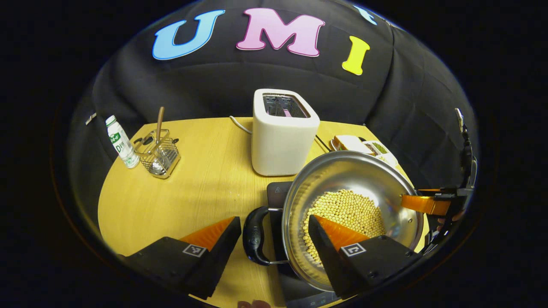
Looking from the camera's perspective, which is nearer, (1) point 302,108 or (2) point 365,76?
(1) point 302,108

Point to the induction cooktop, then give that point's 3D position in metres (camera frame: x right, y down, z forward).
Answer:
[276,194], at (0.005, 0.072, 0.222)

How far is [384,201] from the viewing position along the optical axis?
0.207m

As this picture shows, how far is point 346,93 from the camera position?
58.1cm

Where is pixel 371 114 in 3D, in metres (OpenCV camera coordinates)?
(0.635, -0.317, 0.673)

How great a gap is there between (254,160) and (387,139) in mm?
855

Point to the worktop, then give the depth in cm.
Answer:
[192,188], 27.4 cm

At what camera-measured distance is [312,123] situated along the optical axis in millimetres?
219

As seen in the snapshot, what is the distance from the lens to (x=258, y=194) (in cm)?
28.7

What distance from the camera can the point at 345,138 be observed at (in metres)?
0.376

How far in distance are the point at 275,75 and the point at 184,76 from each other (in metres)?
0.399

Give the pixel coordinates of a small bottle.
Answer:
(121, 142)

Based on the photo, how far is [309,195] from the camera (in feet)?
0.703

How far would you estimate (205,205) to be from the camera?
24.9 cm

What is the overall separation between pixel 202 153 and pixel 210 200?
17.2 centimetres

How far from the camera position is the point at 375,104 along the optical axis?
0.655 meters

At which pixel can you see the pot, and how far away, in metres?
(355,214), 0.206 metres

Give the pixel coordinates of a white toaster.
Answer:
(282, 130)

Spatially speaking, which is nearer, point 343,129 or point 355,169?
point 355,169

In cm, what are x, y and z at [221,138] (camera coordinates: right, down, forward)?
(-16.8, -7.0, 42.0)

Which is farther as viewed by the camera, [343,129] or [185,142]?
[343,129]

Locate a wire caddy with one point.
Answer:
(159,156)

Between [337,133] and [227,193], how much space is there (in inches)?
17.52
